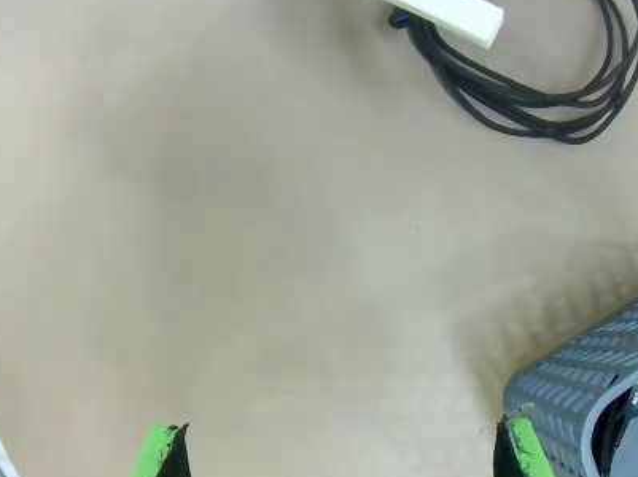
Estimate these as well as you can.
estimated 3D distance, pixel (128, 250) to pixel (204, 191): 6cm.
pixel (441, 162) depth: 34cm.
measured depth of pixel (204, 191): 33cm.
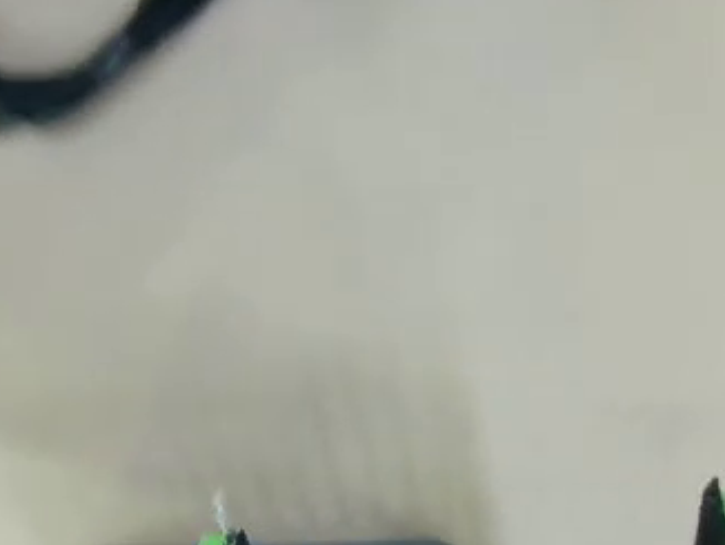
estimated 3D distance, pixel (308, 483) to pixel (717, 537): 24cm.
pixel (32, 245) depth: 35cm.
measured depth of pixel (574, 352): 30cm.
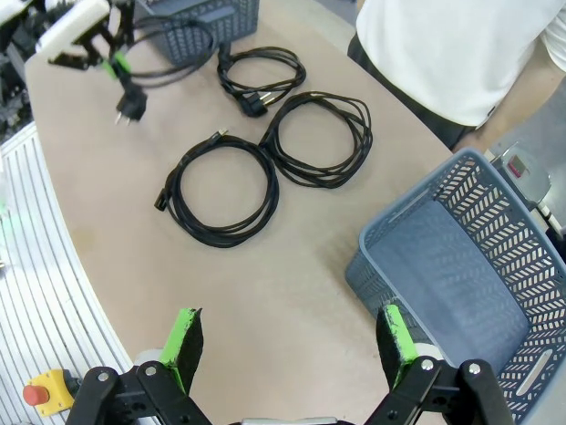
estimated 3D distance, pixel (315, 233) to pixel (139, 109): 29cm.
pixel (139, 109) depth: 37cm.
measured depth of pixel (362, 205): 48cm.
